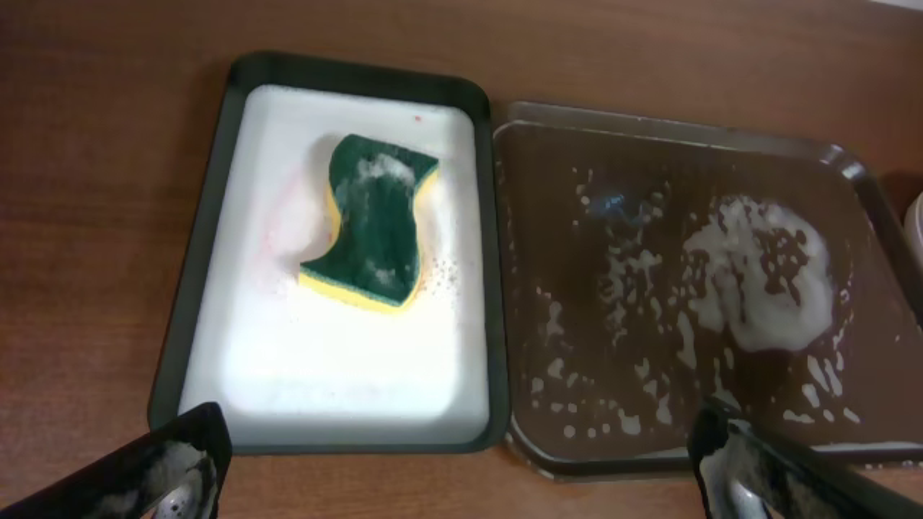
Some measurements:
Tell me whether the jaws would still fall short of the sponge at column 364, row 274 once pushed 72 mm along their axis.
yes
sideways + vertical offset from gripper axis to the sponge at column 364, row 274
58 mm left, 59 mm down
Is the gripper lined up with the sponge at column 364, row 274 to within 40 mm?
no
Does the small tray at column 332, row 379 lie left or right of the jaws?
left
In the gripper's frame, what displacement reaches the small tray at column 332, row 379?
76 mm left, 113 mm down, 146 mm forward
